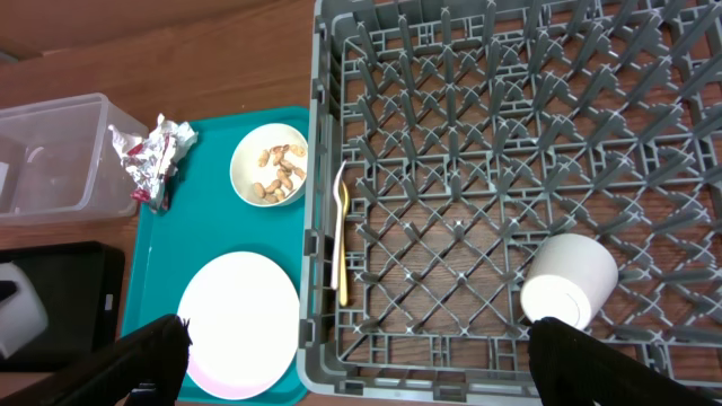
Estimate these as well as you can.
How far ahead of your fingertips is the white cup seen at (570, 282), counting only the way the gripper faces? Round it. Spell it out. eighteen centimetres
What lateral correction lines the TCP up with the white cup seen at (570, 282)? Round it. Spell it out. right: eighteen centimetres
